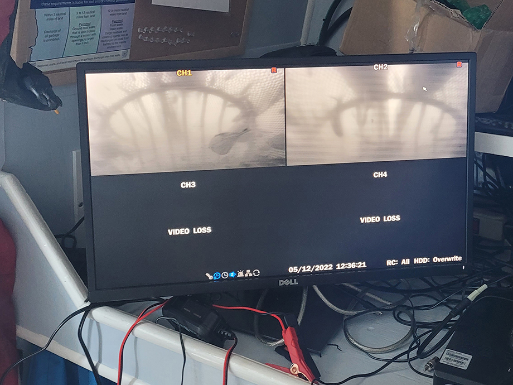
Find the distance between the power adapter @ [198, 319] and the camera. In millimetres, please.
1102
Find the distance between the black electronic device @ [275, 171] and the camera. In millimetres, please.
1123
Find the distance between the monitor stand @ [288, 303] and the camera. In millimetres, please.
1186
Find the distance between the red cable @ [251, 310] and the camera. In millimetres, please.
1135
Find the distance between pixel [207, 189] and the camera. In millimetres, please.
1116
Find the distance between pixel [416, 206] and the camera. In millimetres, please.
1146
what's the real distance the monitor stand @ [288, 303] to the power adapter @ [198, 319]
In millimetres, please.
148
